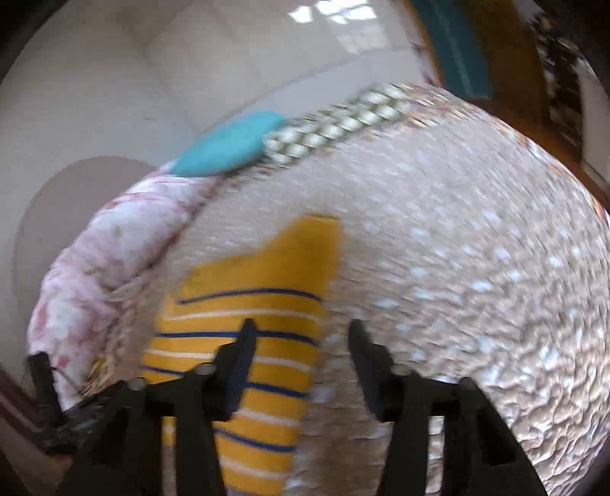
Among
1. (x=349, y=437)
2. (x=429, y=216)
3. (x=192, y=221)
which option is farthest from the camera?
(x=192, y=221)

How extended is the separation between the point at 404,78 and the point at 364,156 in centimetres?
171.4

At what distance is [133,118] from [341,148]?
1870 millimetres

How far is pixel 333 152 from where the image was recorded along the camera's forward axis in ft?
1.754

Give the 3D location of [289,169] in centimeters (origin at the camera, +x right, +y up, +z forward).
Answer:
(-3.0, 24.6, 58.6)

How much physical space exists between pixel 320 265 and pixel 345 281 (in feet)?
0.107

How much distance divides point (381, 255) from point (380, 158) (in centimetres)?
25.8

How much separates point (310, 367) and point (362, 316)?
0.224 feet

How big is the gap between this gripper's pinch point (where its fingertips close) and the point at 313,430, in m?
0.105

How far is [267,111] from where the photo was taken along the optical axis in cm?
60.6

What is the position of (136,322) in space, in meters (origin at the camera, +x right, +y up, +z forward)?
(-0.390, -0.141, 0.443)

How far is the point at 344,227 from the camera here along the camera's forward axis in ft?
1.035

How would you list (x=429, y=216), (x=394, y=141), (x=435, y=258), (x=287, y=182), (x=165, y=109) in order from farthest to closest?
(x=165, y=109) > (x=287, y=182) > (x=394, y=141) > (x=429, y=216) > (x=435, y=258)

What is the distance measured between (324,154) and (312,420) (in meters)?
0.561

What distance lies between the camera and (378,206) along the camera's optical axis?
0.314 metres

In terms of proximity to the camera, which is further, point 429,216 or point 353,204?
point 353,204

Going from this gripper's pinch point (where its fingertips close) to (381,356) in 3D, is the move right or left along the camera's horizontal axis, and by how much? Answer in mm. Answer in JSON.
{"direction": "right", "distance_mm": 31}

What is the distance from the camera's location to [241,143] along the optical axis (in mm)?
630

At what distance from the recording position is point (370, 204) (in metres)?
0.326

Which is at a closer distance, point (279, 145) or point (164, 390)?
point (164, 390)

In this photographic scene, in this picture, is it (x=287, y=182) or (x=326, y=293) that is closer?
(x=326, y=293)

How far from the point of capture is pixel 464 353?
0.466ft

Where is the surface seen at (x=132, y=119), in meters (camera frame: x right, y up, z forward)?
(-1.367, 1.163, 1.266)

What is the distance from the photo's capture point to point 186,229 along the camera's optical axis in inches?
27.30

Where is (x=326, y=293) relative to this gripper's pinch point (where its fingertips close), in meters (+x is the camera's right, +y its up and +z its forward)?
(0.027, 0.004, 0.121)

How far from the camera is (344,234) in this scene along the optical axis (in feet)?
1.006

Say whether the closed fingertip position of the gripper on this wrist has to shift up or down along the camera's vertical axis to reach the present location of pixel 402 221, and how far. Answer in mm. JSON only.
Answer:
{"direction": "up", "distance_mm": 89}
